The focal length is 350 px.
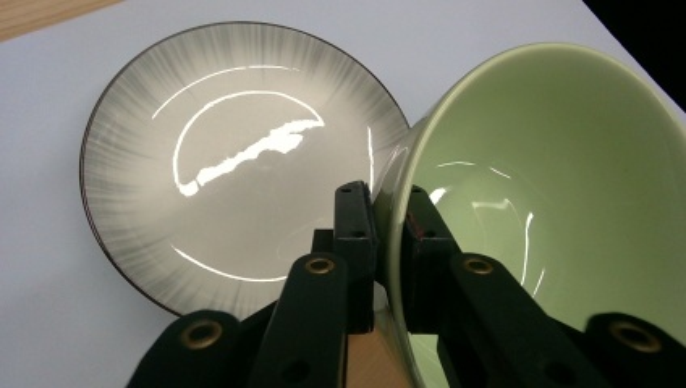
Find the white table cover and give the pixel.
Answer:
[49, 267]

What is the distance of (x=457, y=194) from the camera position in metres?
0.188

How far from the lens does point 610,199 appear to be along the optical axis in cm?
17.7

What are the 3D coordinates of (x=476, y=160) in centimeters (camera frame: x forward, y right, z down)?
(18.5, 7.0, -1.8)

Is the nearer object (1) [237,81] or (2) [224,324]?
(2) [224,324]

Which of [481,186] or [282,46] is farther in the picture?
[282,46]

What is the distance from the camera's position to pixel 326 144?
0.298 m

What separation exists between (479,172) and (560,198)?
0.151 ft

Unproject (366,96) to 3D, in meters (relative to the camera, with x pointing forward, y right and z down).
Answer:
(0.306, 0.020, -0.086)

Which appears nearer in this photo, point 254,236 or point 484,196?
point 484,196

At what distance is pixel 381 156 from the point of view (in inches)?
11.81

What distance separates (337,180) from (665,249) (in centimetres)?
20.6

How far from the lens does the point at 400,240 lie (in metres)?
0.089

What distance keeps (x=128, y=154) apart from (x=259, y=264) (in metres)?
0.121

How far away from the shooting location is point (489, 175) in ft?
0.620

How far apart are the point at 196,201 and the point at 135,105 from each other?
8.0cm

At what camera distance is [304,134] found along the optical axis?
0.967ft

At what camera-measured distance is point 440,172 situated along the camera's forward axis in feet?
0.600
